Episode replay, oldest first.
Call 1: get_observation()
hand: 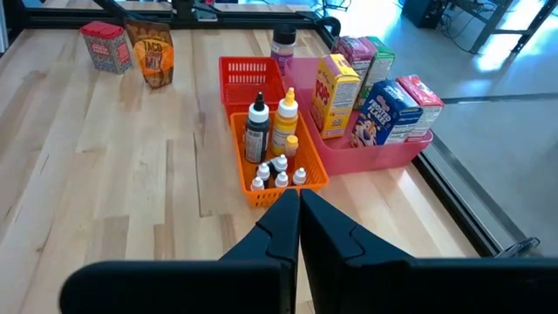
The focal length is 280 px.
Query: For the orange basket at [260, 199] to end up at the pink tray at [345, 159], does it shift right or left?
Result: right
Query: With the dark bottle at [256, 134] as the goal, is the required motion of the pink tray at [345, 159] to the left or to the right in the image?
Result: left
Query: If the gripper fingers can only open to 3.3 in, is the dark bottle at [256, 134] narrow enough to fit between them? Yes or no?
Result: Yes
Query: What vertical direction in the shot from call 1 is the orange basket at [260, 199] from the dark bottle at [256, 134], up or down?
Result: down
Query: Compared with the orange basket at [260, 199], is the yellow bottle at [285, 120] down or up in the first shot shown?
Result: up
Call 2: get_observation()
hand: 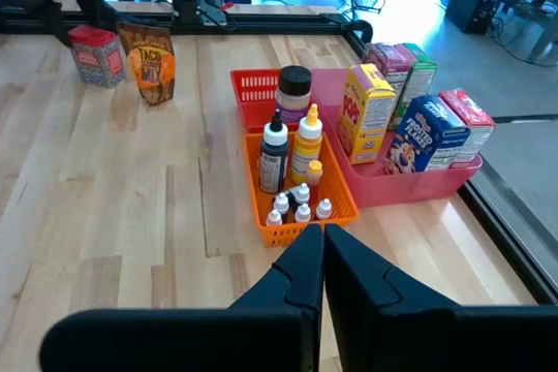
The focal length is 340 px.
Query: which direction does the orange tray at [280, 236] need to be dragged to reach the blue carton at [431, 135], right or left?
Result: right
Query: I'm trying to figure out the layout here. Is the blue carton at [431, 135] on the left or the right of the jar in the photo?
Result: right
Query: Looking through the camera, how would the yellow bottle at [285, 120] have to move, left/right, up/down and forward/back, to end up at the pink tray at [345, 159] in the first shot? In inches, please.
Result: right: 3.6, then down: 2.2, then forward: 0.7
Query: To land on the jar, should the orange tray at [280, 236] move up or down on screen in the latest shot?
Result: up
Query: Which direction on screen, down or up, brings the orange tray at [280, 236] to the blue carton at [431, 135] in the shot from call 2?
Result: up
